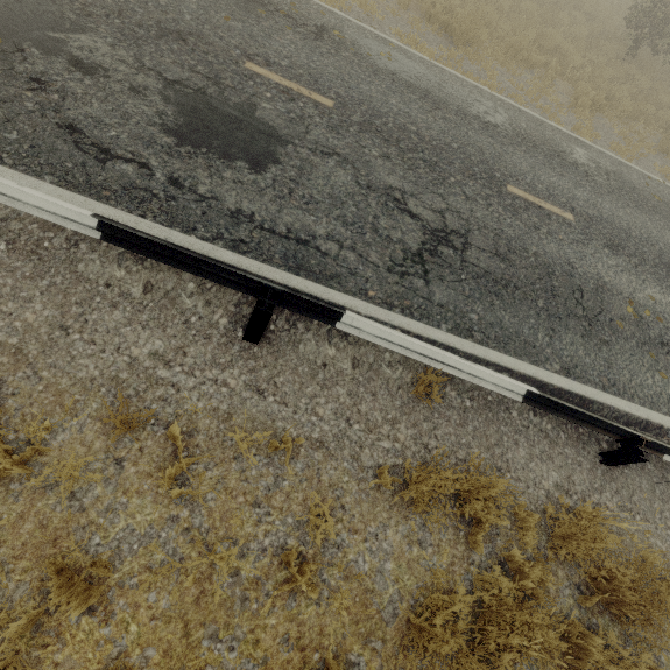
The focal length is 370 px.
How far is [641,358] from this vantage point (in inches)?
242

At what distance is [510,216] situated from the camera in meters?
6.56

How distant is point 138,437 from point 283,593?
6.21 feet

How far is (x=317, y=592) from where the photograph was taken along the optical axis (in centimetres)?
316

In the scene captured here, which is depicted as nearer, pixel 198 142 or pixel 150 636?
pixel 150 636

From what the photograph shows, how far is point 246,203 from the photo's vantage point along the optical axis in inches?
186

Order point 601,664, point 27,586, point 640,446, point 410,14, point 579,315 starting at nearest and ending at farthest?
point 27,586 → point 601,664 → point 640,446 → point 579,315 → point 410,14

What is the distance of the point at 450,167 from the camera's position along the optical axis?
6.58 meters

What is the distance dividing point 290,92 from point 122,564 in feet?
21.5

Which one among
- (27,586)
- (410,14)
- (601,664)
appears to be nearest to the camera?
(27,586)

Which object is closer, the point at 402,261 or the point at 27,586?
the point at 27,586

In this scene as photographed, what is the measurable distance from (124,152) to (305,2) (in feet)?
19.8

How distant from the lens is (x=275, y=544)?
3412mm

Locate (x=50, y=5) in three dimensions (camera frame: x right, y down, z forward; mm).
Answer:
(-3949, -4580, 4975)

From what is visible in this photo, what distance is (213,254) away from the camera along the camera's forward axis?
170 inches

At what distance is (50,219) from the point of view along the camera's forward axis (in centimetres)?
339

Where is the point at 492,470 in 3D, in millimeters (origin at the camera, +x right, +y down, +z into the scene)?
(1872, 1610, 4543)

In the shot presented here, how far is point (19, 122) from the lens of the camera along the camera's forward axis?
4109 mm

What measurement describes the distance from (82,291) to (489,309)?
5.13 metres

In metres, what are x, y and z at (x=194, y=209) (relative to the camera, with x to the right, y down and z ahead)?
(-1.71, -1.53, 4.45)

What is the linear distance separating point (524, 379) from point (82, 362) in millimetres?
5310

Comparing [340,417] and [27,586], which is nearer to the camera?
[27,586]

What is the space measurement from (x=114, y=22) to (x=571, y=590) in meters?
9.43
